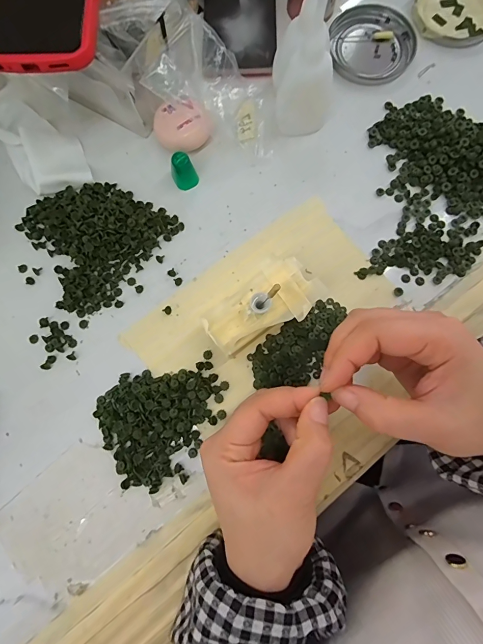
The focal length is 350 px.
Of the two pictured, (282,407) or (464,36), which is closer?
(282,407)

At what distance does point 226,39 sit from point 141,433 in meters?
0.355

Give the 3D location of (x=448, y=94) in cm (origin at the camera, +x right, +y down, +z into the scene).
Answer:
(18.6, -20.6, 31.4)

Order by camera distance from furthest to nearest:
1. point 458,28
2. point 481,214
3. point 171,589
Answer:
point 458,28 → point 481,214 → point 171,589

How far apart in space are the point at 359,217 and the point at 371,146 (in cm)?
6.9

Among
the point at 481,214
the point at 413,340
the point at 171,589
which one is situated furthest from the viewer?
the point at 481,214

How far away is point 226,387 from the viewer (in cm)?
27.5

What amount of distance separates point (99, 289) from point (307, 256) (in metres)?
0.174

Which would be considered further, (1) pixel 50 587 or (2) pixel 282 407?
(1) pixel 50 587

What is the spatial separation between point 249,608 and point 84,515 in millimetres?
143

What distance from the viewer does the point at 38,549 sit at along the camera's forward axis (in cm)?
25.9

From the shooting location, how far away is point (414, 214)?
0.295 metres

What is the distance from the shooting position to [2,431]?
272mm

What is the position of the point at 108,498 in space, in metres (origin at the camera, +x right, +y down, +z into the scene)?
(-0.100, 0.132, 0.264)

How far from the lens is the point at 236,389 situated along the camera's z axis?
27.6cm

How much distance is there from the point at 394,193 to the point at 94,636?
1.321 ft

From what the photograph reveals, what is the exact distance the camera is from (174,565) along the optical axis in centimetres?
25.3

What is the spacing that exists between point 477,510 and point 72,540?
0.950 feet

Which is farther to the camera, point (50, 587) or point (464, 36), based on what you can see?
point (464, 36)

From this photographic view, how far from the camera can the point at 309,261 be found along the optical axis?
29.1cm

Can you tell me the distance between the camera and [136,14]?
0.844 ft

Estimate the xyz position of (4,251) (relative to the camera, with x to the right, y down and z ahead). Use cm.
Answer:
(-20.1, -6.0, 29.2)

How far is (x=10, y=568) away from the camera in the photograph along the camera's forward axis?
258 mm
